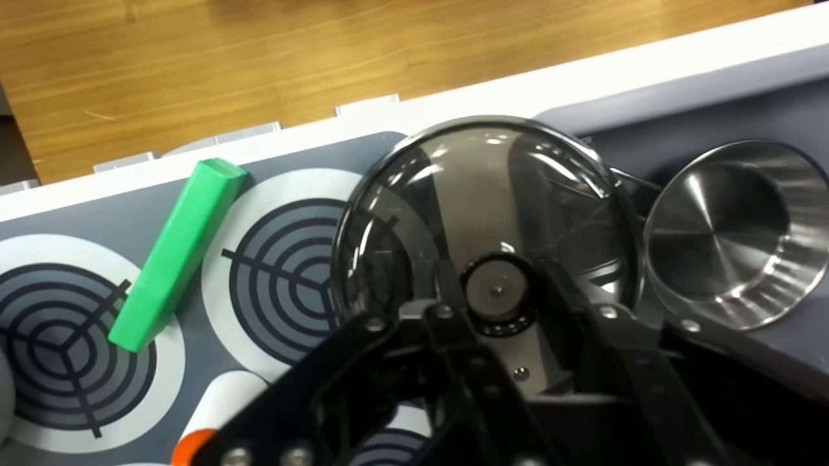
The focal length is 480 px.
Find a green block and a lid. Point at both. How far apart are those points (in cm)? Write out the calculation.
Green block: at (217, 178), depth ≈ 19.5 cm
Lid: at (490, 195), depth ≈ 17.6 cm
Offset in the image plane ≈ 10.9 cm
Depth offset = 19.5 − 17.6 = 1.9 cm
Total distance = √(offset in the image plane² + depth offset²) = √(10.9² + 1.9²) = 11.1 cm
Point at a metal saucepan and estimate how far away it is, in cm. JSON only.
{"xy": [738, 219], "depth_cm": 30.7}
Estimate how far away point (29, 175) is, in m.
0.90
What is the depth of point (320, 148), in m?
0.22
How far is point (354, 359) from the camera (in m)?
0.10
